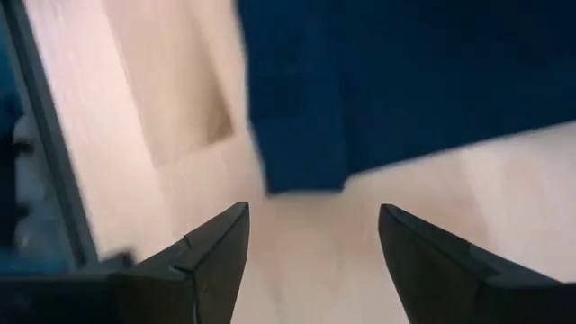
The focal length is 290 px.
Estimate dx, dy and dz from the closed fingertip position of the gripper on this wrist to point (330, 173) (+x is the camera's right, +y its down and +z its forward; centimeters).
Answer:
(0.9, -1.4, 3.0)

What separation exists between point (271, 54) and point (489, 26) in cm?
10.1

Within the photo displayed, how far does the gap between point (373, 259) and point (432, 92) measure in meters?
0.082

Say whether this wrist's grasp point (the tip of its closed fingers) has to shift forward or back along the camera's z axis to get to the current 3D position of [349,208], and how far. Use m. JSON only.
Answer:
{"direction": "forward", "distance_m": 0.028}

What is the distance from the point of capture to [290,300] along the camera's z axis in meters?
0.139

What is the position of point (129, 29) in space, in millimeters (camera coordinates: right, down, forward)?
(-87, -73, 156)

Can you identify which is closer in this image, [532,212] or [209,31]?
[532,212]

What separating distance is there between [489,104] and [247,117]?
4.42 inches

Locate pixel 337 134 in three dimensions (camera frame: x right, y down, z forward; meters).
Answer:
(0.023, -0.014, 0.139)

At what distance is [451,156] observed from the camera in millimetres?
132

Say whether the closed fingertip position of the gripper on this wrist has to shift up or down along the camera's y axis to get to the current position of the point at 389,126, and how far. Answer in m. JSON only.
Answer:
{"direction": "up", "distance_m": 0.036}

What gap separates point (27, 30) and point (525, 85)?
0.850ft

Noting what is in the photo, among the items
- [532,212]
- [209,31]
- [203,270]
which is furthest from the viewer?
[209,31]

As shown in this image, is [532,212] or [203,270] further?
[532,212]

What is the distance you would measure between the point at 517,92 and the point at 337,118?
0.080 metres

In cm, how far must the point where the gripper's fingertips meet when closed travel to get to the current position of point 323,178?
3.3

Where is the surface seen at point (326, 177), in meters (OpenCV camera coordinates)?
(0.017, 0.007, 0.139)

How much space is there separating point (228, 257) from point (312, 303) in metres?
0.077

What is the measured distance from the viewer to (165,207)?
0.149 metres

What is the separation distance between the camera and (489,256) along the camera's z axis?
2.65 inches

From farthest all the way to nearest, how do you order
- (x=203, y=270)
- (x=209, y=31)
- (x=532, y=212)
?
(x=209, y=31), (x=532, y=212), (x=203, y=270)

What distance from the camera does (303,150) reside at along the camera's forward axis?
141 mm

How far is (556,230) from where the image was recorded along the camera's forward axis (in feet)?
0.408

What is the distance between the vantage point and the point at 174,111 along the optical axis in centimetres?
15.0

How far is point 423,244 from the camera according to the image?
0.251 ft

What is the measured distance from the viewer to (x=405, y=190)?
0.439ft
